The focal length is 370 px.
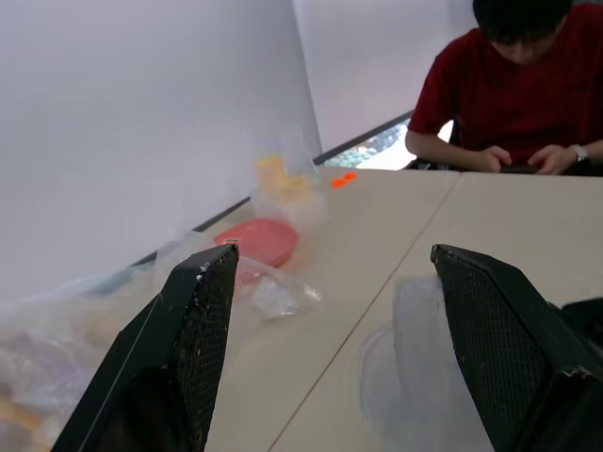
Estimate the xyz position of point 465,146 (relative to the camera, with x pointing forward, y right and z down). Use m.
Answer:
(1.038, 0.457, -0.228)

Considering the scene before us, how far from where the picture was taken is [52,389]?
32.0cm

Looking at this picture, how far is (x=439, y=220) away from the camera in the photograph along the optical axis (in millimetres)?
568

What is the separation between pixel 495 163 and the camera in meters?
0.96

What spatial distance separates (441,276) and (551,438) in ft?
0.15

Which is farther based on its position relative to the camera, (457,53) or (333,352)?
(457,53)

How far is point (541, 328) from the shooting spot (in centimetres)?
6.3

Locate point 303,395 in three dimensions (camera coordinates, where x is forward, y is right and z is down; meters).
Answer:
(0.342, 0.001, 0.156)

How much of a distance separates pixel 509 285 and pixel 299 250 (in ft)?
1.64

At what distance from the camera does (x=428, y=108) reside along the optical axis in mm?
1064

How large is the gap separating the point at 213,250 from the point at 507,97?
41.09 inches

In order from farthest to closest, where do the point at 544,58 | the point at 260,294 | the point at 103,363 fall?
1. the point at 544,58
2. the point at 260,294
3. the point at 103,363

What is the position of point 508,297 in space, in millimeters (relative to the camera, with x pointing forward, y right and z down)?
(69, 39, 13)

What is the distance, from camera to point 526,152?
95.3 cm

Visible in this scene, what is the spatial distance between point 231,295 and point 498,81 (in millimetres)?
1044

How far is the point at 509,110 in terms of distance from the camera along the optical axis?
932mm

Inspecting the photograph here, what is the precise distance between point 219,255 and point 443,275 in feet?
0.19

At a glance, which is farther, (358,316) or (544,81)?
(544,81)

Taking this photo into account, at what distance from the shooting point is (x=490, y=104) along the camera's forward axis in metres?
0.94

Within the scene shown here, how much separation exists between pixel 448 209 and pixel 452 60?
57.7 cm

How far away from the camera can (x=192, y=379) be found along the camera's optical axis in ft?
0.22

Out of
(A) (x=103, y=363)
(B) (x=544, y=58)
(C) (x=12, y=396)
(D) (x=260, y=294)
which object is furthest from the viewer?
(B) (x=544, y=58)

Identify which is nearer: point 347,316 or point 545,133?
point 347,316
